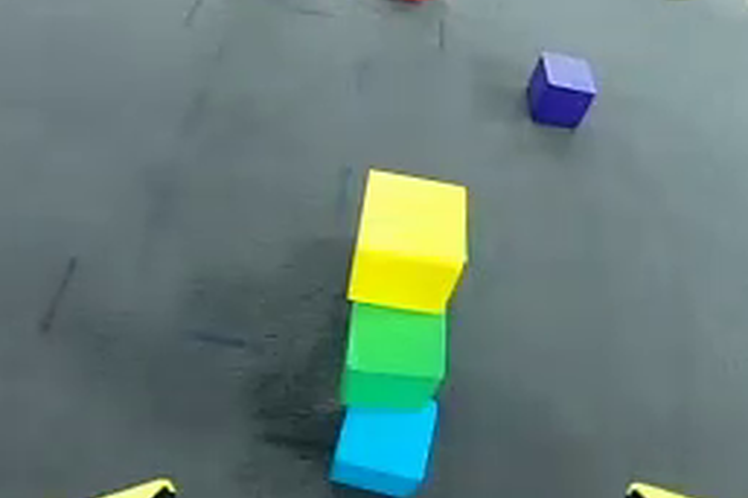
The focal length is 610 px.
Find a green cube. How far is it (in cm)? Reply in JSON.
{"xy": [400, 345], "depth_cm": 19.0}
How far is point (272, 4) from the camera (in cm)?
37.1
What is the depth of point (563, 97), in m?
0.332
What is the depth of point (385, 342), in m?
0.190
